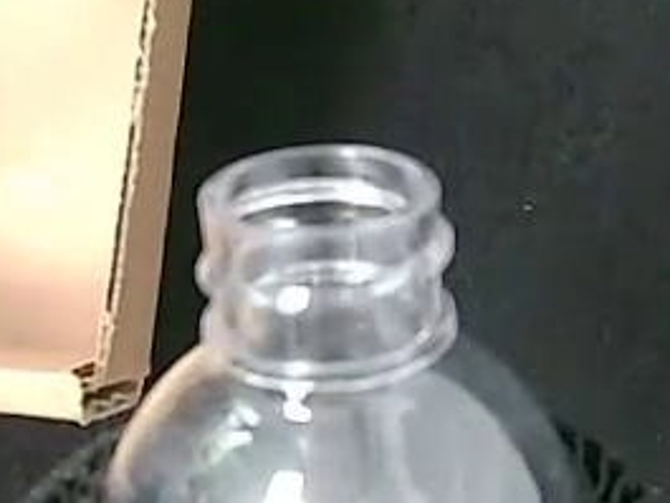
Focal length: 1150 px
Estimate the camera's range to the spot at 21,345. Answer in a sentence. It's roughly 213 millimeters from the lens.
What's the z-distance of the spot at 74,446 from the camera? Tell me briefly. Roughly 215 millimeters from the viewpoint.
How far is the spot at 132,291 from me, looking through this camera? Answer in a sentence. The camera is 189 millimeters from the spot at 132,291.
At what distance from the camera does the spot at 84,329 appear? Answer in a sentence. The spot at 84,329 sits about 214 millimeters away.
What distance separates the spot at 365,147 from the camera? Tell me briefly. 219 millimeters or so.
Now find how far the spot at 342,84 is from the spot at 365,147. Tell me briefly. Just about 13 millimeters.
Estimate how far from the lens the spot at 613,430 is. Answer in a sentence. That's 217 millimeters.
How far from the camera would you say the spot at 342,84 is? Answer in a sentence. That's 222 millimeters.
